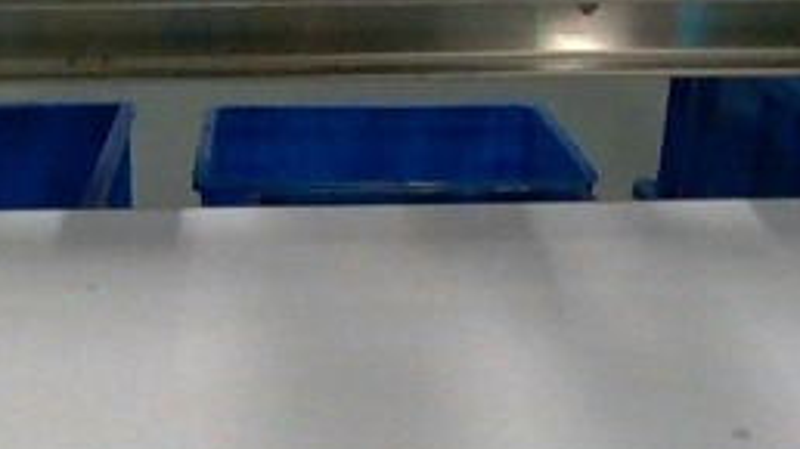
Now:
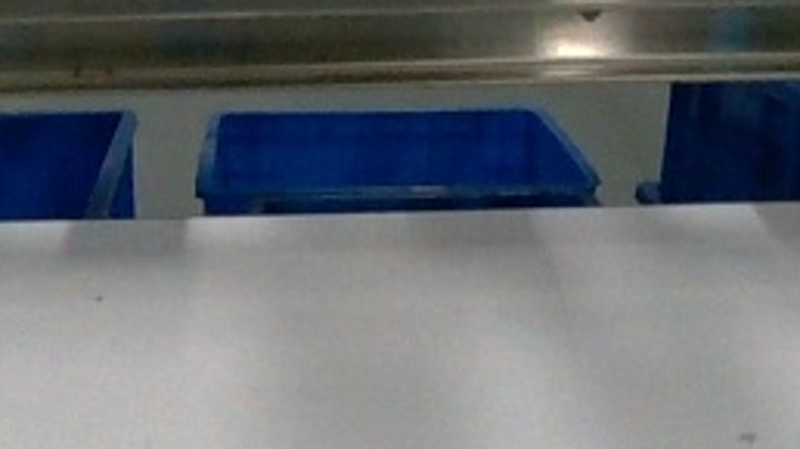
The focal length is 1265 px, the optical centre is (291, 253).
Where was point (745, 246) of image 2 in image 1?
[741, 243]
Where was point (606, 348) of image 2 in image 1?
[600, 343]
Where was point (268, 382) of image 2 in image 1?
[261, 374]
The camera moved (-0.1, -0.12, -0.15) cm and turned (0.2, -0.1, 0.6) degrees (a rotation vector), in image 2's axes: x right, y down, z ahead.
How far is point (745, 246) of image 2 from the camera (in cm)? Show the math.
Match in image 1: (741, 243)
Lens distortion: small
Without the rotation = (741, 243) rotated by (-0.2, 0.1, -0.6) degrees = (743, 243)
Disparity in y = 243 − 246 = -3 px, too small to triangulate
Depth by eye ≈ 56.6 cm
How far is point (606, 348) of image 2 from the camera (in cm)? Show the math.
Match in image 1: (600, 343)
Lens distortion: small
Without the rotation = (600, 343) rotated by (-0.2, 0.1, -0.6) degrees = (603, 344)
Disparity in y = 344 − 348 = -4 px, too small to triangulate
Depth by eye ≈ 50.1 cm
